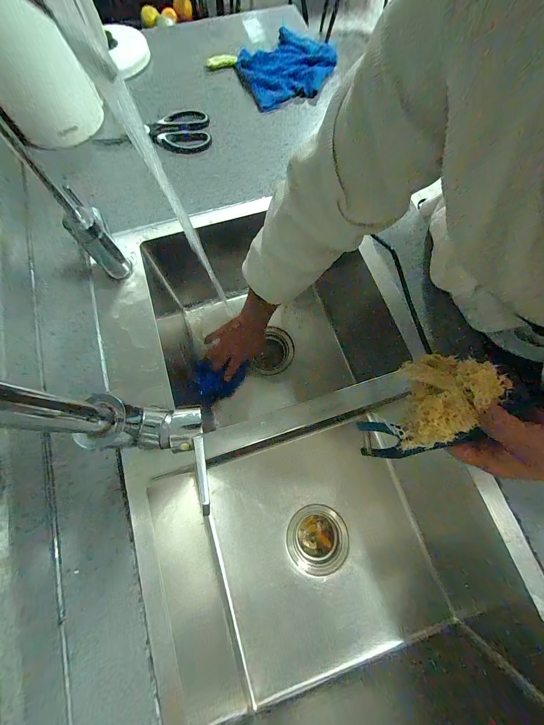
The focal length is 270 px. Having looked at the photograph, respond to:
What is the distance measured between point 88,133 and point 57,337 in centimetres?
35.4

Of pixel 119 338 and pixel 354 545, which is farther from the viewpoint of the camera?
pixel 354 545

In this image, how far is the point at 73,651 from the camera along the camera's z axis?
0.26 metres

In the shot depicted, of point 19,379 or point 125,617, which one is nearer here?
point 125,617

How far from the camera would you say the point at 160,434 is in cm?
25.9

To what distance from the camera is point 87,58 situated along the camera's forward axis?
0.533 ft

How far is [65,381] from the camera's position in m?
0.34

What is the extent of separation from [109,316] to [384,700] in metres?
0.65

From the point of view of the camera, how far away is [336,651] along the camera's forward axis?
437 millimetres

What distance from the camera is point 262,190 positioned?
1.430ft

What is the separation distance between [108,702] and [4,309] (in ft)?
1.38

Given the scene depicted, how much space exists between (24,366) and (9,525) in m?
0.17

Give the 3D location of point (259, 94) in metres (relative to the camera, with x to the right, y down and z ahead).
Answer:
(-0.022, -0.468, 0.476)

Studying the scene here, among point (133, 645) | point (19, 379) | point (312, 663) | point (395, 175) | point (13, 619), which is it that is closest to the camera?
point (395, 175)

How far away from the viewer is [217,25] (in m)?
0.57

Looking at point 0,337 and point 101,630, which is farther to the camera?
point 0,337

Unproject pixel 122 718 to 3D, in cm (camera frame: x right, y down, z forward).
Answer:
(-13.9, 33.0, 25.2)

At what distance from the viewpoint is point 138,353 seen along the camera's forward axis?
1.183ft

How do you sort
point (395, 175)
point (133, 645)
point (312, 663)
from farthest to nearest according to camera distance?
point (312, 663) > point (133, 645) > point (395, 175)

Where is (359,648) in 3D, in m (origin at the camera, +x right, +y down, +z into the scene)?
(0.141, 0.457, 0.436)

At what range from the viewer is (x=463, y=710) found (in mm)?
337

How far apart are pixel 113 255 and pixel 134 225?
2.90 inches

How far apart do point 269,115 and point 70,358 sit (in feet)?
1.70
